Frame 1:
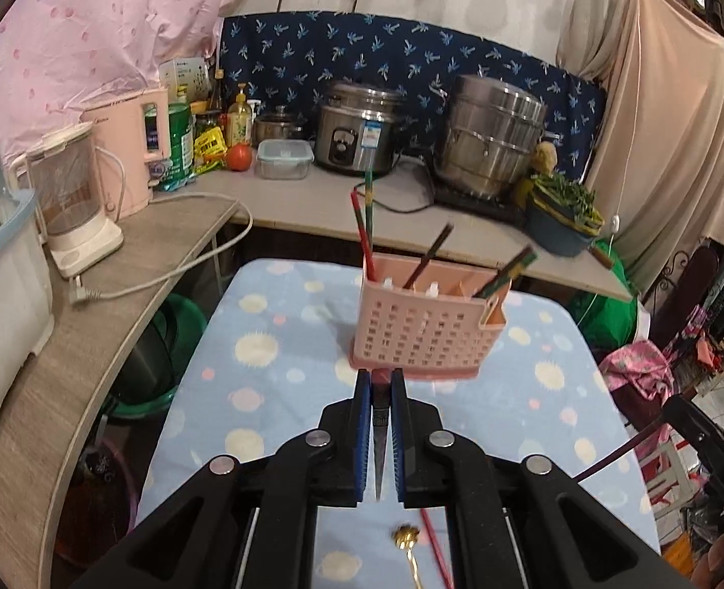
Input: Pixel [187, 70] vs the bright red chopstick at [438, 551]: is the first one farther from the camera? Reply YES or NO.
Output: YES.
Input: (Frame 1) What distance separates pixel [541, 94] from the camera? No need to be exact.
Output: Approx. 83cm.
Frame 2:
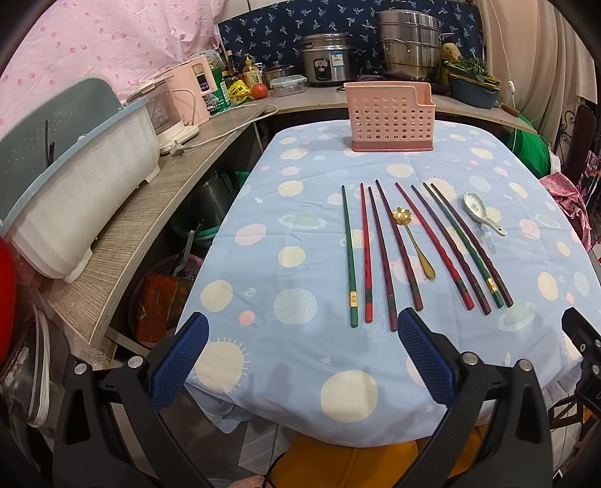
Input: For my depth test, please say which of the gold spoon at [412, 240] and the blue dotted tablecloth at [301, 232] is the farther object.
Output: The blue dotted tablecloth.
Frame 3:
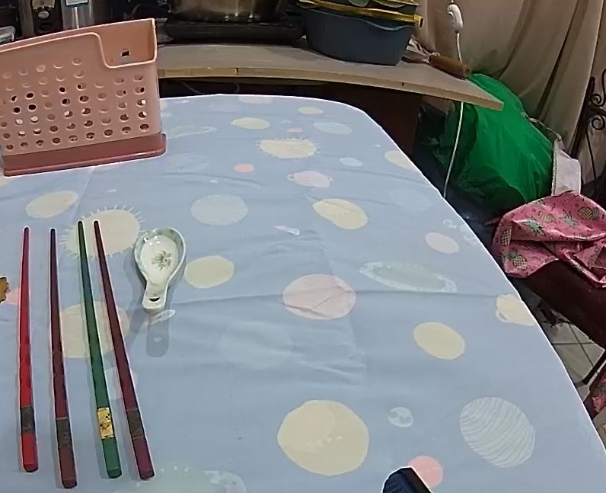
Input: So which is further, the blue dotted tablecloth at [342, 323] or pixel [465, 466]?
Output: The blue dotted tablecloth at [342, 323].
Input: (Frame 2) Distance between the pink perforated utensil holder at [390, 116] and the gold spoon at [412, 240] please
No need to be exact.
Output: Approx. 27cm.
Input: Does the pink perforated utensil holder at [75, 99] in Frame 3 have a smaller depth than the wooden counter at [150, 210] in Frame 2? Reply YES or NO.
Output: NO.
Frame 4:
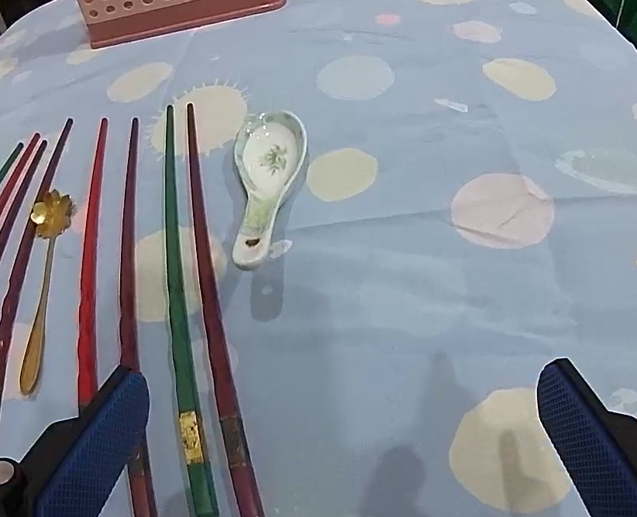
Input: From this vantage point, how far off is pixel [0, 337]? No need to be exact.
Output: Approx. 20cm.
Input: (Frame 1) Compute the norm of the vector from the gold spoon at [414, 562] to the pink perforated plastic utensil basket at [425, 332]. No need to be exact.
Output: Approx. 26cm.
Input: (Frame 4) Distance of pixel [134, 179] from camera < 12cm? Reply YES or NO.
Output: NO.
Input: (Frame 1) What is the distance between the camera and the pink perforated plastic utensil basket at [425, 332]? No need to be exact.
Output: Approx. 36cm.
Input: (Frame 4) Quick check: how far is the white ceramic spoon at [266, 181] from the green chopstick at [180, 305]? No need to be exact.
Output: Approx. 8cm.
